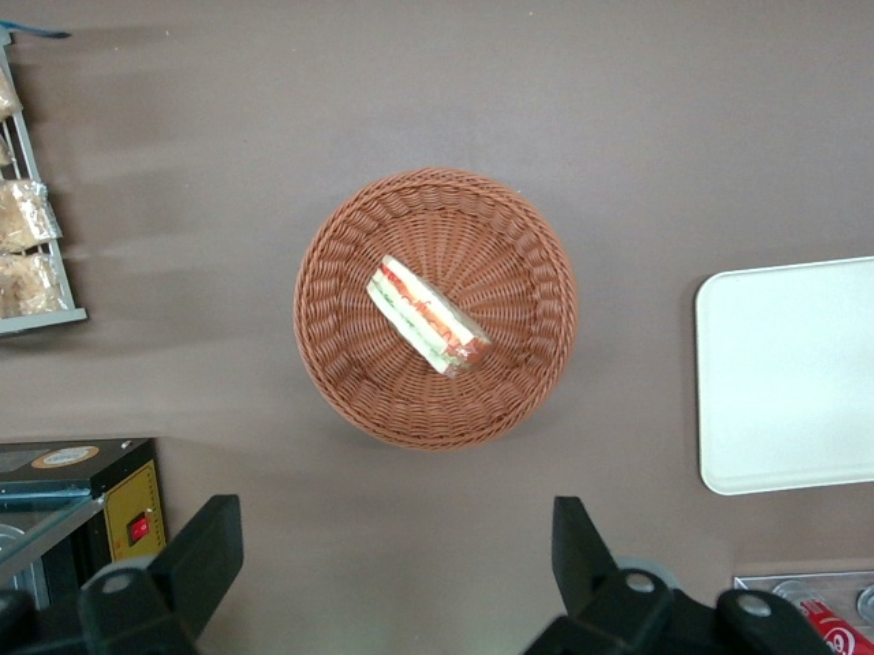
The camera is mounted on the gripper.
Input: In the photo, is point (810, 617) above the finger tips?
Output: no
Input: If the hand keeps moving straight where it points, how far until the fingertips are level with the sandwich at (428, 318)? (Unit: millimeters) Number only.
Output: 342
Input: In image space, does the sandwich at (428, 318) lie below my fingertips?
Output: no
